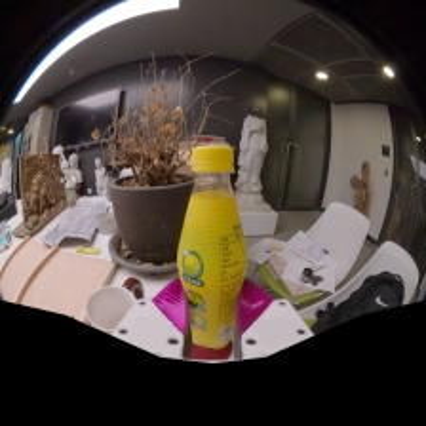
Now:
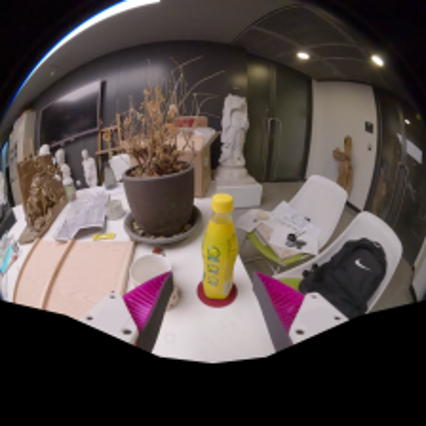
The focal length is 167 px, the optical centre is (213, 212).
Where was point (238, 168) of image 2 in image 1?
[254, 193]
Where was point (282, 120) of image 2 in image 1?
[301, 146]
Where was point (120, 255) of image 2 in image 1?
[98, 276]
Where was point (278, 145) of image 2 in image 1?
[296, 172]
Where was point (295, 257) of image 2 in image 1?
[310, 295]
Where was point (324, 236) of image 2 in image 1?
[342, 271]
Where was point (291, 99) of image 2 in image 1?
[311, 124]
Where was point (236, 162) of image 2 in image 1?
[253, 187]
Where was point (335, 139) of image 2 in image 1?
[353, 166]
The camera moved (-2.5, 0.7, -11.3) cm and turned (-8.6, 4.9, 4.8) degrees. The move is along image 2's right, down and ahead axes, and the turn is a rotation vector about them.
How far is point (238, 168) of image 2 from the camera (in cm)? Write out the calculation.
In image 1: (254, 193)
Lens distortion: small
Corrected for the turn = (254, 193) rotated by (8.6, -4.9, -4.8) degrees = (237, 165)
Shift in y = 165 - 168 = -3 px, too small to triangulate
Depth ≈ 224.6 cm
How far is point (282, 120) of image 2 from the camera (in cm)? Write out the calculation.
In image 1: (301, 146)
Lens distortion: too large to triangulate
Depth ≈ 272.8 cm
